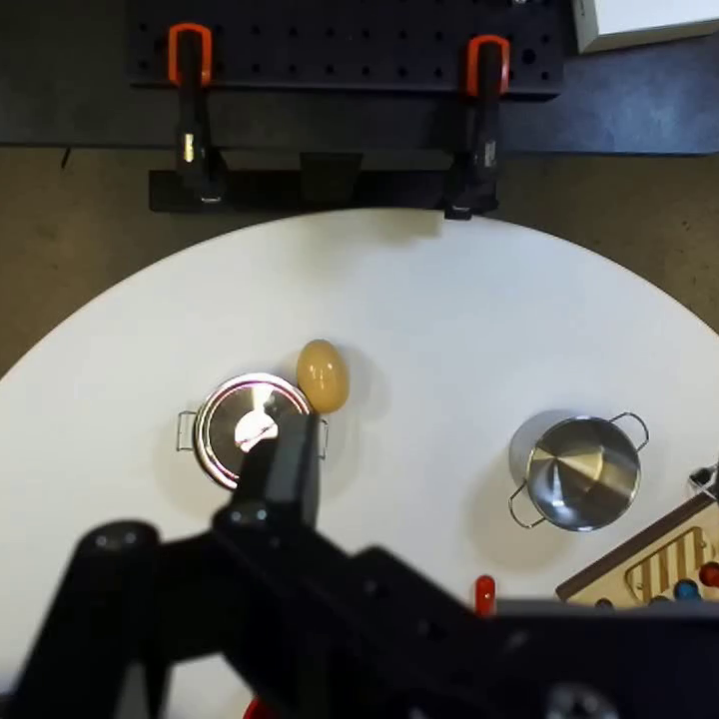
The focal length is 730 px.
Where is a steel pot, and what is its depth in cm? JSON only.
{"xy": [575, 473], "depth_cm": 59.9}
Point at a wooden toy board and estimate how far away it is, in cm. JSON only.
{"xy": [698, 560], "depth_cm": 65.7}
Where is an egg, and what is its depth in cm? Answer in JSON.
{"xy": [324, 377], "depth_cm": 60.2}
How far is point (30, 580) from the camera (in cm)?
64.3
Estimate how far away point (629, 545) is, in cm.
67.4
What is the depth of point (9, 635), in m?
0.645
